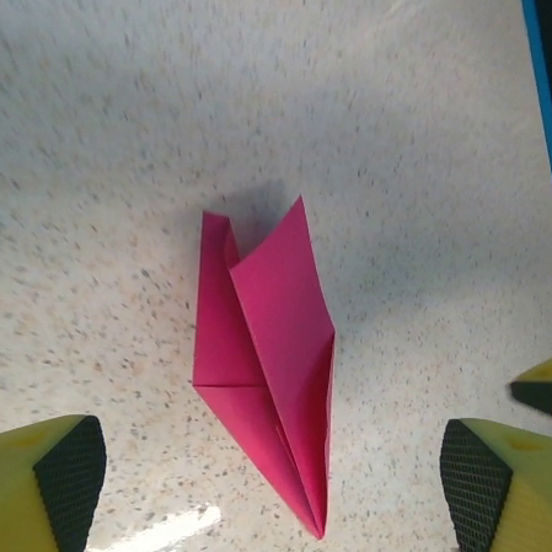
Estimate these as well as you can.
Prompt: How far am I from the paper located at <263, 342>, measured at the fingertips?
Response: about 16.2 centimeters

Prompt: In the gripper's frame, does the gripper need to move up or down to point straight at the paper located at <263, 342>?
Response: down

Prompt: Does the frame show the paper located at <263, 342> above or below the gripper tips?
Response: above

